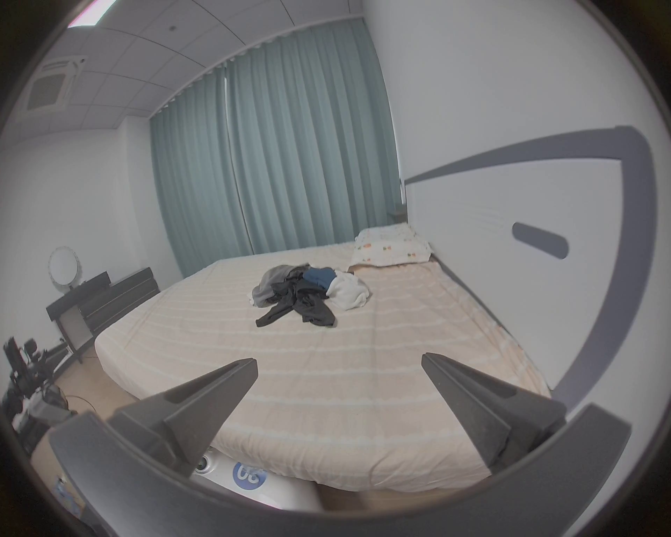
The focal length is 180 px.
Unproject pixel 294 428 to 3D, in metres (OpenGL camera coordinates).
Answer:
(-0.076, -0.299, -0.268)

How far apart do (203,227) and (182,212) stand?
0.473 m

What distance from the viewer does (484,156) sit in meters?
0.345

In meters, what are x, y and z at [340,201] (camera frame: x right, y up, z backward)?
(0.058, 0.663, -1.708)

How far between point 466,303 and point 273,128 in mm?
2114

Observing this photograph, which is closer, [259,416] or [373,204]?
[259,416]

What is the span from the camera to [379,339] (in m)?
0.460

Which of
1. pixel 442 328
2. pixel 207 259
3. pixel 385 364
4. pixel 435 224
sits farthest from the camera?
pixel 207 259

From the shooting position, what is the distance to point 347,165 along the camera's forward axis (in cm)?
158.1

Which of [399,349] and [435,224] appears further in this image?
[435,224]

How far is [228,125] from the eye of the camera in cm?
150.3

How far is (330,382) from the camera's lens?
36.1cm

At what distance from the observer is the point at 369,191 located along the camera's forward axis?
1.674 meters

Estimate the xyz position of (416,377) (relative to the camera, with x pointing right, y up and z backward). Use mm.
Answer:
(173, -228, -328)

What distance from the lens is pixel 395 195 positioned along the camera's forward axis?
1.662 meters

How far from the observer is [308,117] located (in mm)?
1426

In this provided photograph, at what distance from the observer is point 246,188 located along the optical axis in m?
1.776

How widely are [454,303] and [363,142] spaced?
1623 mm

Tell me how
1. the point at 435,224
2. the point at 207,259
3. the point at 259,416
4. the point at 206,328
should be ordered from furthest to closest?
the point at 207,259
the point at 435,224
the point at 206,328
the point at 259,416

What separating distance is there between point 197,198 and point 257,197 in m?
0.921

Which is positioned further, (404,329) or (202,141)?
(202,141)

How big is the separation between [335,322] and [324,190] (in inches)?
57.77

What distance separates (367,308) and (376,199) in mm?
1412
